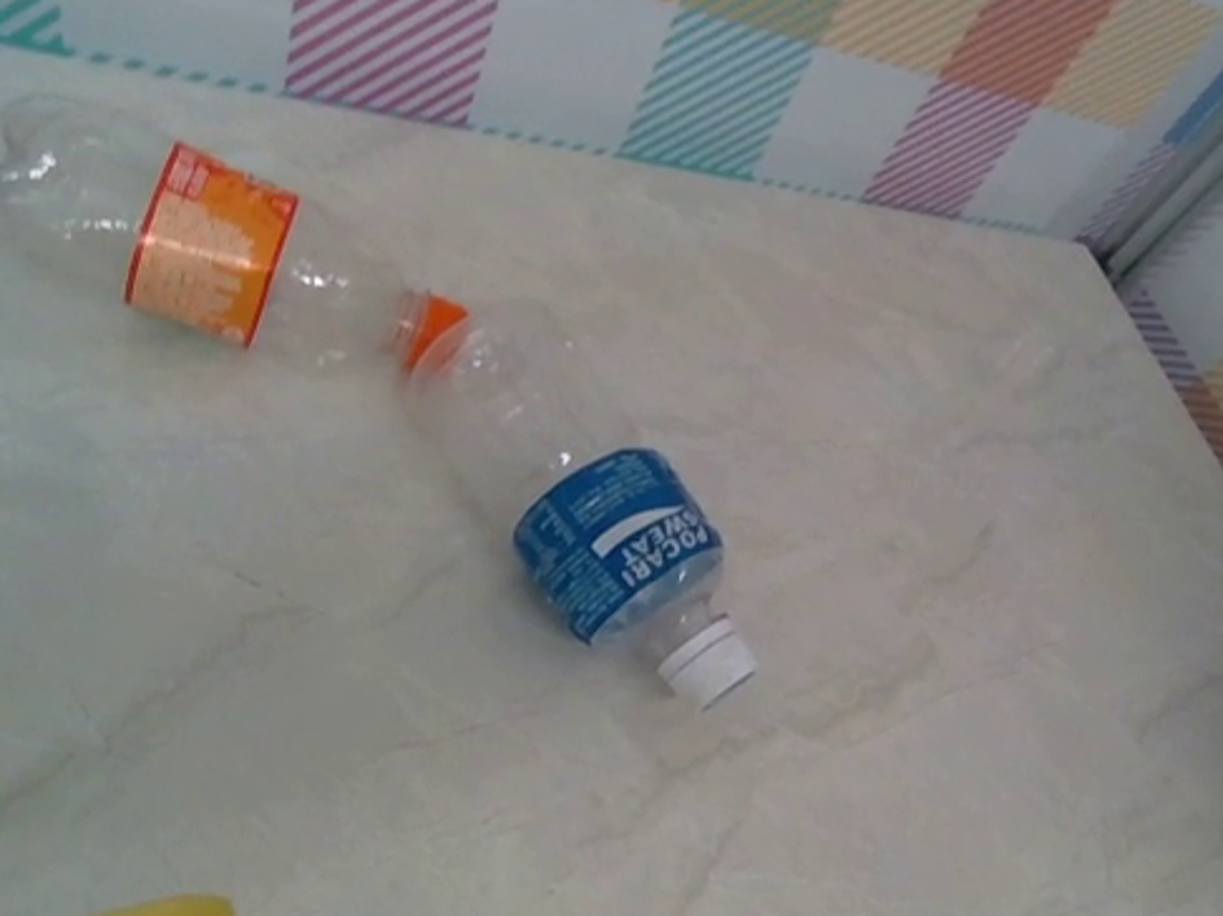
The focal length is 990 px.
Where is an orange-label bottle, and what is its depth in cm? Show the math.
Pixel: (207, 232)
Opposite edges: (182, 322), (236, 170)
Apparent span = sqrt((236 - 182)^2 + (322 - 170)^2) = 161 px
Real span ≈ 5.6 cm
Depth = focal length * real span / apparent span = 990 * 5.6 / 161 = 34.4 cm
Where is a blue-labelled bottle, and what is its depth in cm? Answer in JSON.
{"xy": [610, 547], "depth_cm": 33.2}
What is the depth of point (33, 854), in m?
0.261
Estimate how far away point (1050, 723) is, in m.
0.455
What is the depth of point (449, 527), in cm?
36.9
